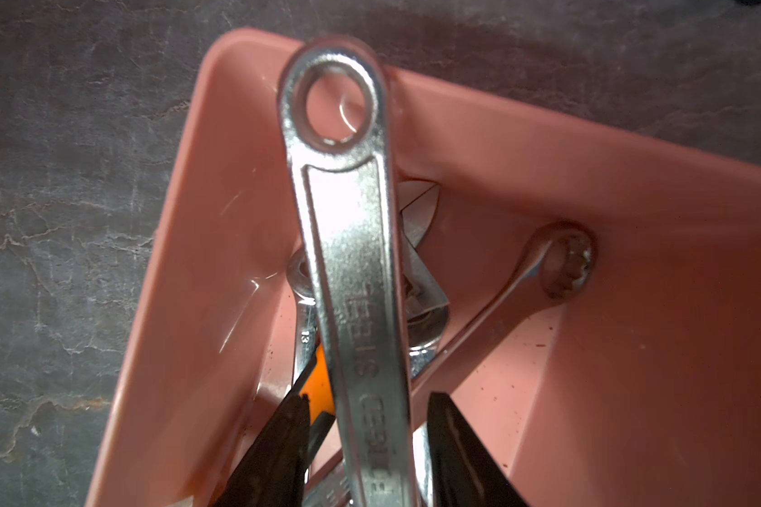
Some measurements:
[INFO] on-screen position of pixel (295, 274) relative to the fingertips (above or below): above
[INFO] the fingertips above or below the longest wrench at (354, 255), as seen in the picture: below
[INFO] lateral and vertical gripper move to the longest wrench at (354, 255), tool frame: left by 0.3 cm and up by 4.9 cm
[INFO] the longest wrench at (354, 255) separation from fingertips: 5.0 cm
